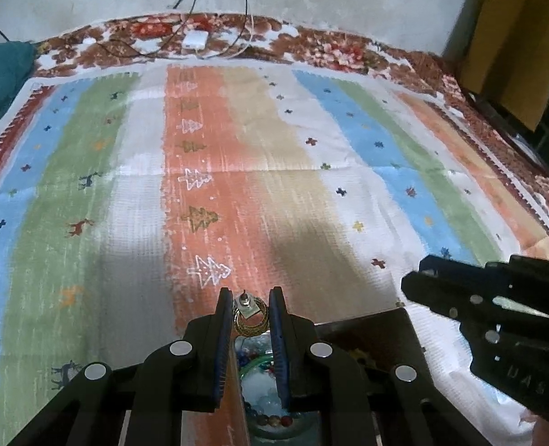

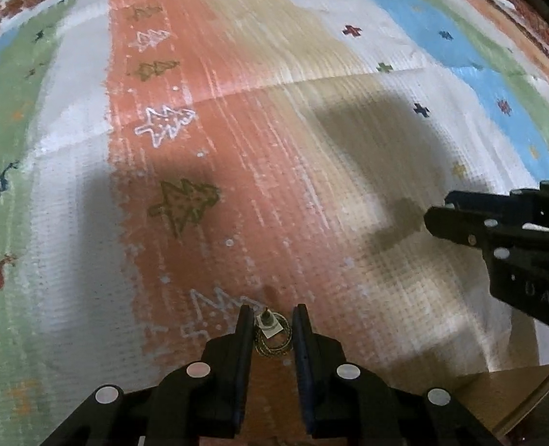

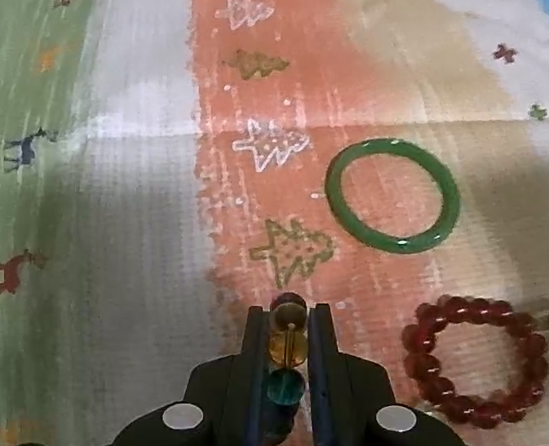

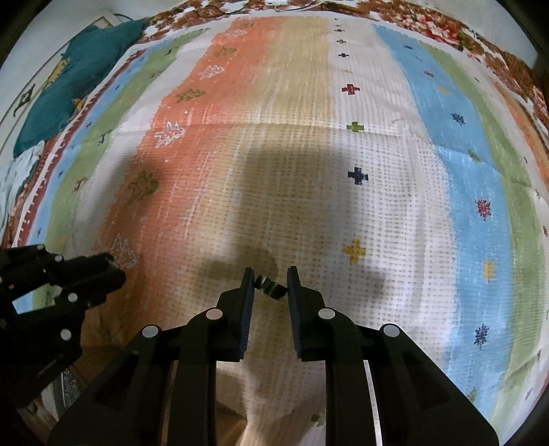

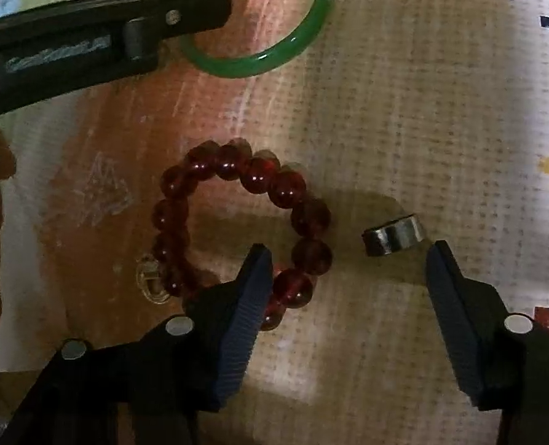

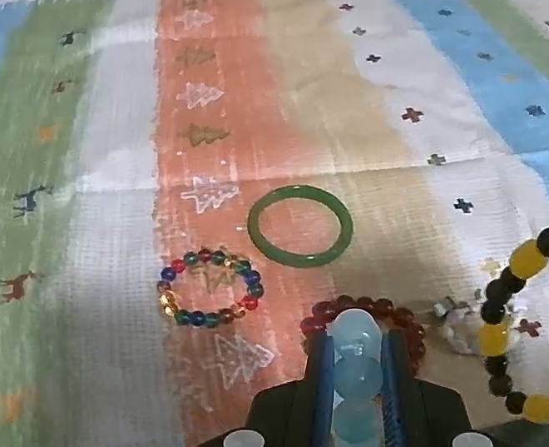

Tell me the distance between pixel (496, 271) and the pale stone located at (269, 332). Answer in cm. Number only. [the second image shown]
9.3
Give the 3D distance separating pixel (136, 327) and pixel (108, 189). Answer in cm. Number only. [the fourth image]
15.3
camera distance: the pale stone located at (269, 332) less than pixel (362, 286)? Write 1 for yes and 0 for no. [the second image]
1
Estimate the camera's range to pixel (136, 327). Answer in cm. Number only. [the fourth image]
12.9
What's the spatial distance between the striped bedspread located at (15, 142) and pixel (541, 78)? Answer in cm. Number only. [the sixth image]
57.4
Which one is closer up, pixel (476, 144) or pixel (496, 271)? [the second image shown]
pixel (496, 271)
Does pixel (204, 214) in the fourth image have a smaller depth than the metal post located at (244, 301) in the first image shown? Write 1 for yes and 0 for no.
0
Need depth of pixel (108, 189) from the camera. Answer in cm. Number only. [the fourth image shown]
18.2
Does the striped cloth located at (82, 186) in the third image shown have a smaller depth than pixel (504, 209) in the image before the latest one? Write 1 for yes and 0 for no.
0
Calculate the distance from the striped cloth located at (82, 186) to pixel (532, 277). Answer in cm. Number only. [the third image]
25.0
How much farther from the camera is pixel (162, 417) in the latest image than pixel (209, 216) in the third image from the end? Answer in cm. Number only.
11.2
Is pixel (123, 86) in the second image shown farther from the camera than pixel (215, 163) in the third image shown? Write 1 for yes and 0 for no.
0
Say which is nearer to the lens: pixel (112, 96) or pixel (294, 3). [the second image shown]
pixel (112, 96)
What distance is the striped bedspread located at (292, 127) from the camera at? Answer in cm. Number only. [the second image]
19.3
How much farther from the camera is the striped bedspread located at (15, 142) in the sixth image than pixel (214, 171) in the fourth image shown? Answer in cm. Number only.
24.9
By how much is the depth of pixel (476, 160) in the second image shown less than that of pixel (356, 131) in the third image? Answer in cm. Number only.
9.6
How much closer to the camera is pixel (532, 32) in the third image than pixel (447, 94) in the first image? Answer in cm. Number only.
54.0
